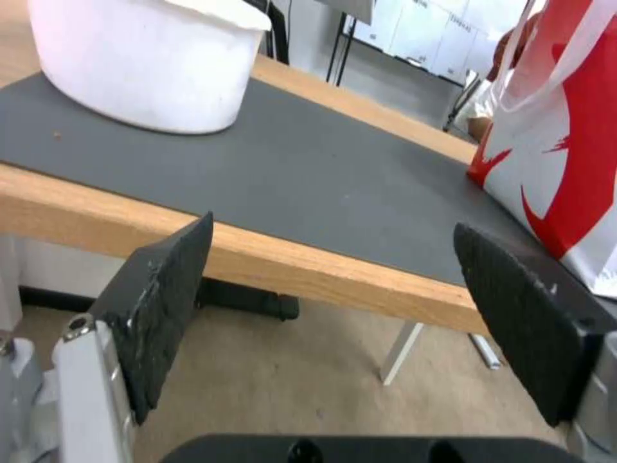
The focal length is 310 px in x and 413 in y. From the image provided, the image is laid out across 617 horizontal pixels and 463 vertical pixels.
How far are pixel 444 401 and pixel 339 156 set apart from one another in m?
1.195

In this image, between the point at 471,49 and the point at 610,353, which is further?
the point at 471,49

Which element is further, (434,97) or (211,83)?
(434,97)

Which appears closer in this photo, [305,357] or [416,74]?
[305,357]

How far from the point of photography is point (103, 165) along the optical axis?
0.243m

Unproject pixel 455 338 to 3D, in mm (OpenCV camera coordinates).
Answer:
(787, 423, 1656)

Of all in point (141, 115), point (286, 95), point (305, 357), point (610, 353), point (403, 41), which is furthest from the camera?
point (403, 41)

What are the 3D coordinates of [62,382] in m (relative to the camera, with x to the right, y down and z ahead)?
(-0.051, 0.023, 0.064)

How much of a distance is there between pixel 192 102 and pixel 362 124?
1.260 feet

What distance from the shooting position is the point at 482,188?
57.5cm

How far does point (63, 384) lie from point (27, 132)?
0.252 meters

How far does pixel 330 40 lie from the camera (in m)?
2.909

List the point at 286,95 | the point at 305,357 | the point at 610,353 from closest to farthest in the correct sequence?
the point at 610,353, the point at 286,95, the point at 305,357

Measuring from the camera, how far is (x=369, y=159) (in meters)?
0.478

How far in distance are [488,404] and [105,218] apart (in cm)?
163.3

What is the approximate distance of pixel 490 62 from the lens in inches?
121.64

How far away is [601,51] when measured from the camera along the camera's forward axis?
14.08 inches

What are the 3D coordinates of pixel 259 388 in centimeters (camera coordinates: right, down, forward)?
(-16.3, 39.9, 106.6)

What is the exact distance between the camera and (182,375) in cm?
100.8

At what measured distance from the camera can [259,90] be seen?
1.732 feet

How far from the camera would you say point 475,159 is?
0.586 m

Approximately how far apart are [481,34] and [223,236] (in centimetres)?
353.5
